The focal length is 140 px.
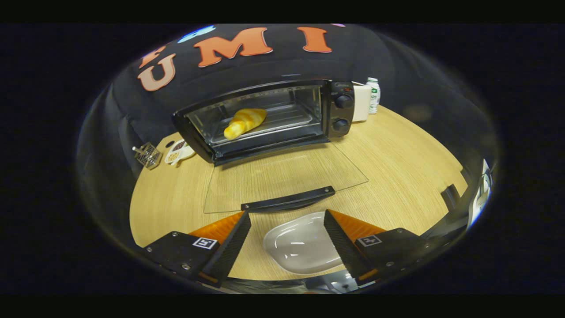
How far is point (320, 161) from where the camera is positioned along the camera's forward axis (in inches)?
12.43

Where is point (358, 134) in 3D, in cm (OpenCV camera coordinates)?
(21.4, -10.3, 38.1)

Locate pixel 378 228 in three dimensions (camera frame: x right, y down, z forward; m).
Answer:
(0.076, 0.059, 0.090)

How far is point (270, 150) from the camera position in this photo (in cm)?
32.7

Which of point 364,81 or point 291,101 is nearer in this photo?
point 291,101

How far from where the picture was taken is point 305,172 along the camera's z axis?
30.0 centimetres

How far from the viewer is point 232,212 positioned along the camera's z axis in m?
0.25

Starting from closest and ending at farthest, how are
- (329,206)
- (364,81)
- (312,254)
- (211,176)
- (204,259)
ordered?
1. (204,259)
2. (312,254)
3. (329,206)
4. (211,176)
5. (364,81)

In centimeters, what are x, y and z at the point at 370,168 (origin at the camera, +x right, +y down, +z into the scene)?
(18.7, 0.9, 28.4)

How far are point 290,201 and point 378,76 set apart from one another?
0.96 metres

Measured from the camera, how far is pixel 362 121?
1.433 ft

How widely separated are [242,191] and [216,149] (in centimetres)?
13.3

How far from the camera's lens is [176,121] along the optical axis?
209 millimetres

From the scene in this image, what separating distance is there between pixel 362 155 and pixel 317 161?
11.6 cm

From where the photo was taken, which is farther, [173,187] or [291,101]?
[291,101]

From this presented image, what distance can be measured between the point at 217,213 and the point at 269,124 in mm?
257

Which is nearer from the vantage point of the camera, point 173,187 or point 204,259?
point 204,259

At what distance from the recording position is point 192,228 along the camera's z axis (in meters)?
0.22

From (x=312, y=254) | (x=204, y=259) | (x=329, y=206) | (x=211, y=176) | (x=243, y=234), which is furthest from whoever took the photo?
(x=211, y=176)

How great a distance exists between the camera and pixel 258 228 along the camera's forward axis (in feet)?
0.72

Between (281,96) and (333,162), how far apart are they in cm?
29.7

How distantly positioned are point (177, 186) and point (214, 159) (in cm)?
15.4

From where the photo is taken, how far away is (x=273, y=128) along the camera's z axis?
31.9 centimetres
